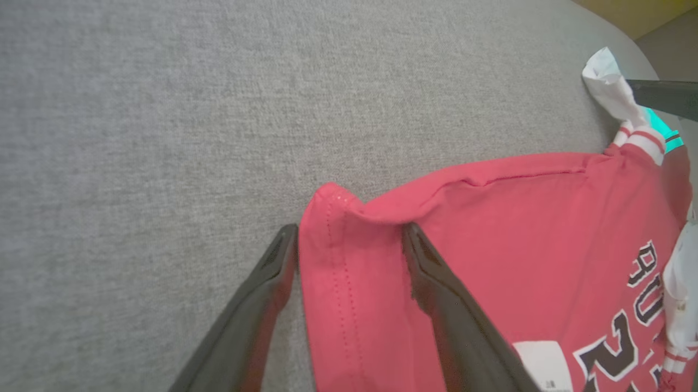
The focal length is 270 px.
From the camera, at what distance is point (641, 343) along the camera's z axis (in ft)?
0.561

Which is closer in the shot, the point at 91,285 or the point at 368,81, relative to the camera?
the point at 91,285

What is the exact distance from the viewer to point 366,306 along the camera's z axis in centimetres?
9.9

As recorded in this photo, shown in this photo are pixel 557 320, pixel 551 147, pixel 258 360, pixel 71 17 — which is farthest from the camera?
pixel 551 147

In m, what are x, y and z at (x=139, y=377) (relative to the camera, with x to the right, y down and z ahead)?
(-0.062, 0.050, 0.075)

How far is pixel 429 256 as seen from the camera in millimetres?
87

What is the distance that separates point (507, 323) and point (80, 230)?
170 mm

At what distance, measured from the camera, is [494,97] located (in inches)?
6.38

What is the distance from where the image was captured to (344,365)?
0.093 meters

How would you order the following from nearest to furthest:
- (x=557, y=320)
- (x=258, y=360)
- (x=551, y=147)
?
(x=258, y=360) < (x=557, y=320) < (x=551, y=147)

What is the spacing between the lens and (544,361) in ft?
0.405

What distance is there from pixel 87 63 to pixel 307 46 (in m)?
0.081

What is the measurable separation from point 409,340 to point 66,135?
0.137m

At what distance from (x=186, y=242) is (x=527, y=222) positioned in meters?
0.161

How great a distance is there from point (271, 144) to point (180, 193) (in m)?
0.036

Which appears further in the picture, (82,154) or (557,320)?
(557,320)

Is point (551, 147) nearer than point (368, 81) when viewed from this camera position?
No

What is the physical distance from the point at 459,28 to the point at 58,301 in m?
0.229

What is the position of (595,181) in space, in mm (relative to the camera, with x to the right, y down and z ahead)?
(165, -18, 173)

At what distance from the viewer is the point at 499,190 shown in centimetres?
14.0

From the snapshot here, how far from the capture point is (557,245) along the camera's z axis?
0.491ft

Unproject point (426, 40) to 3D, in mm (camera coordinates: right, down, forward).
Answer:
(44, -96, 150)

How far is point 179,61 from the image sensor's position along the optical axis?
0.316ft
